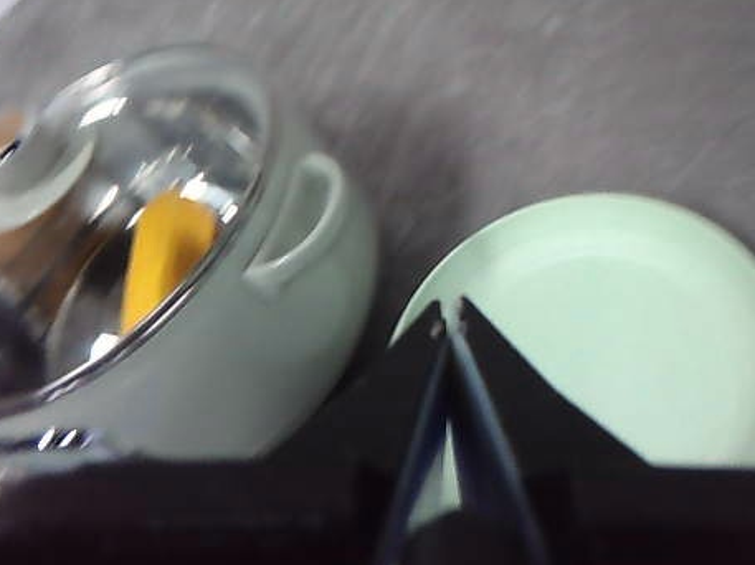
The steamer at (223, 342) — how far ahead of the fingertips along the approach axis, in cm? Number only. 17.6
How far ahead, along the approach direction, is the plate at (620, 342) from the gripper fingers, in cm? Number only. 20.6
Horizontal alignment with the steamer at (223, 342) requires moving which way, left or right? left
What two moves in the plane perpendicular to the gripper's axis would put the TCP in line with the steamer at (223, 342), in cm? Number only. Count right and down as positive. [-10.4, 12.3]
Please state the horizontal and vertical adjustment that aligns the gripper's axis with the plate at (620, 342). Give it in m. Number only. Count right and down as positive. [0.086, 0.144]
